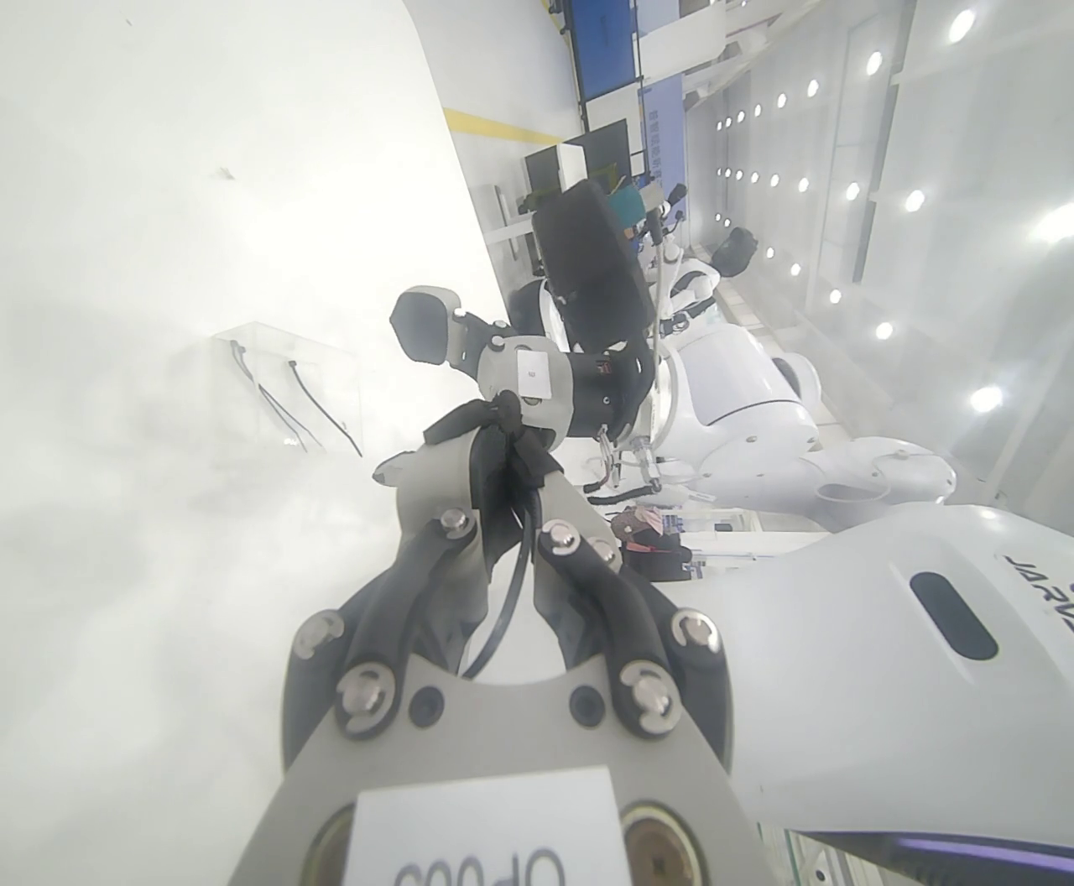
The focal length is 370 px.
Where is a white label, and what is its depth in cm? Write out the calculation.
Location: (546, 829)
Edges: (353, 826), (619, 826)
Apparent span = 619 - 353 = 266 px
Actual span ~ 3.4 cm
Depth = focal length * actual span / apparent span = 370 * 3.4 / 266 = 4.7 cm
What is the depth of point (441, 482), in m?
0.109
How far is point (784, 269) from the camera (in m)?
5.658
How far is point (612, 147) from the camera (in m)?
2.772
